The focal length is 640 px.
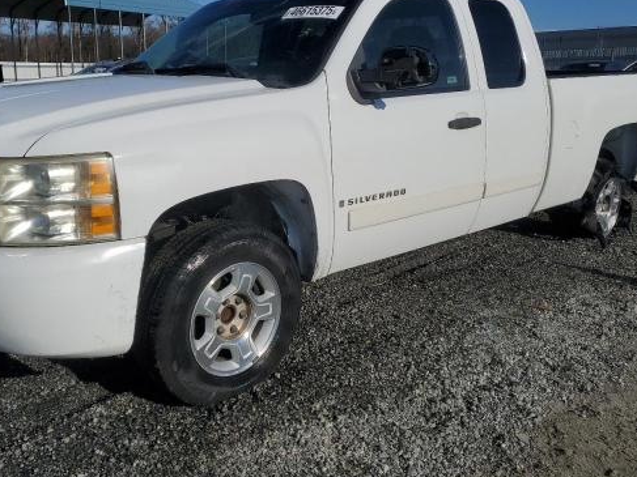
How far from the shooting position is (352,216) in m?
3.22

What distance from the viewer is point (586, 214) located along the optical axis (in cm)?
543

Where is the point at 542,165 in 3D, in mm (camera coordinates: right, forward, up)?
(1519, 4455, 502)

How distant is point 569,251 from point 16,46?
38.2 meters

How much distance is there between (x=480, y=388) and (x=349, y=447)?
33.2 inches

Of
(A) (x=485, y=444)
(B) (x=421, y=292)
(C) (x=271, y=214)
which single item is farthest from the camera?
(B) (x=421, y=292)

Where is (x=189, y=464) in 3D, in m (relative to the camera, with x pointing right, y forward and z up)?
(-0.50, 2.47, -0.87)

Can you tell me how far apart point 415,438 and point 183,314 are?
1.08 m

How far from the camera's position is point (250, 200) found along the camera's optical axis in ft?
10.4

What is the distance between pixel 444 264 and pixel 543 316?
1062 mm

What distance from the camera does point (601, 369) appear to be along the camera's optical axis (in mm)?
3417

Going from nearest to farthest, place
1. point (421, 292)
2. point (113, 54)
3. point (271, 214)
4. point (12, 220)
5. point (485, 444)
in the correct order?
point (12, 220) < point (485, 444) < point (271, 214) < point (421, 292) < point (113, 54)

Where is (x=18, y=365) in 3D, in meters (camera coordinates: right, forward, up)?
(-1.52, 3.19, -0.64)

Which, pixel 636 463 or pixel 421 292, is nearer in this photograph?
pixel 636 463

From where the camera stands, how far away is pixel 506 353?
355 centimetres

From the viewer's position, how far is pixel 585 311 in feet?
13.8

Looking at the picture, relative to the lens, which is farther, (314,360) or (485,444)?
(314,360)

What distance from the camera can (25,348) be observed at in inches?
92.7

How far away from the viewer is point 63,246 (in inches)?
91.1

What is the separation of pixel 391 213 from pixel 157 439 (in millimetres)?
1635

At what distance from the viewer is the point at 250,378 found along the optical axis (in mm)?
2942

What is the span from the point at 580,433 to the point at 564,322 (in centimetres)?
129

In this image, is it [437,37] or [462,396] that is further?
[437,37]
